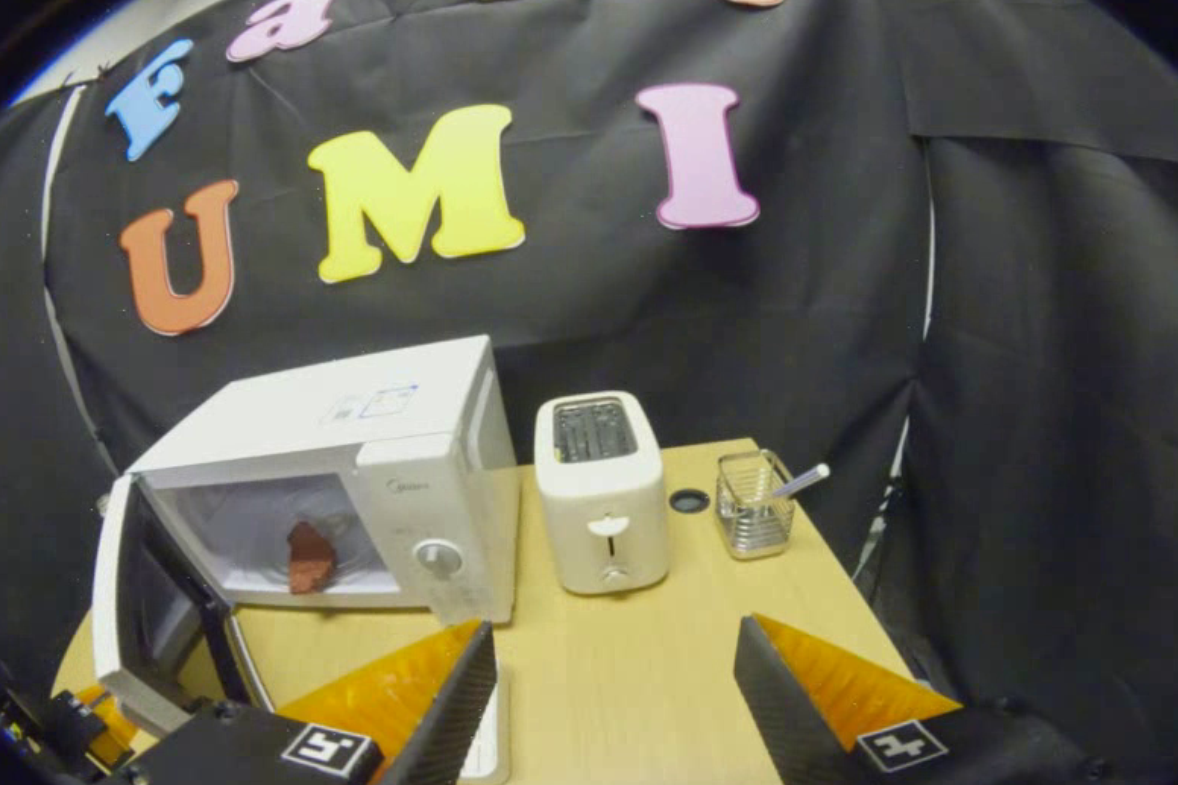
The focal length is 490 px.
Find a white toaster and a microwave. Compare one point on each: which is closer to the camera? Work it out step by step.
White toaster: at (600, 463), depth ≈ 48.2 cm
Microwave: at (351, 448), depth ≈ 38.1 cm
Compare the depths: 38.1 < 48.2
Closer: microwave
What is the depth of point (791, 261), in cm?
73.5
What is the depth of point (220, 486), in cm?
52.8
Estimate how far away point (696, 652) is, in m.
0.43
